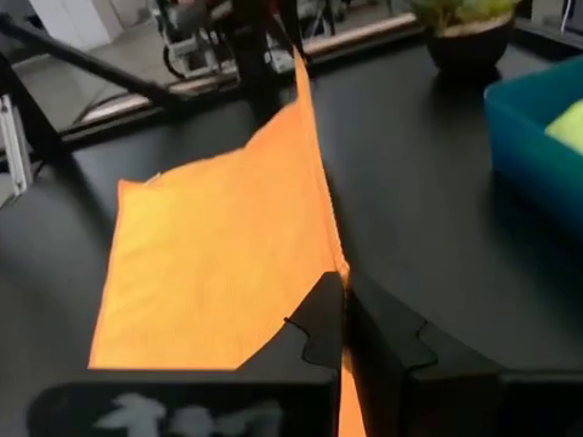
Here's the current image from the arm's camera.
Q1. Estimate how far from the lens the point at column 451, row 221 is. Answer in a sentence.
A1. The camera is separated from the point at column 451, row 221 by 11.7 in.

Q2. Estimate how far from the lens the point at column 187, row 306 is. Answer in a sentence.
A2. The camera is separated from the point at column 187, row 306 by 11.9 in.

Q3. Estimate how far from the lens the point at column 422, row 347 is. Answer in a sentence.
A3. The camera is separated from the point at column 422, row 347 by 2.5 in.

Q4. Estimate how far from the lens the point at column 349, row 86 is. Answer in a sentence.
A4. The camera is separated from the point at column 349, row 86 by 22.0 in.

Q5. Estimate how far from the lens the point at column 513, row 175 is. Answer in a sentence.
A5. The camera is separated from the point at column 513, row 175 by 11.8 in.

